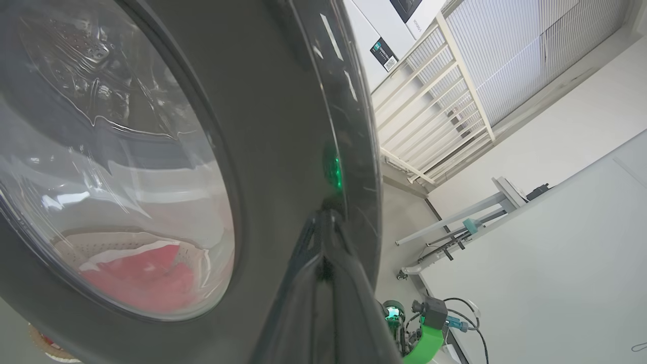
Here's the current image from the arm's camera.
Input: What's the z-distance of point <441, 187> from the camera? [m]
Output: 2.67 m or so.
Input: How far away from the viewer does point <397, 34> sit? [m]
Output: It's roughly 0.42 m from the lens.
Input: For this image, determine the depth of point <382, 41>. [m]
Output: Maybe 0.42 m.
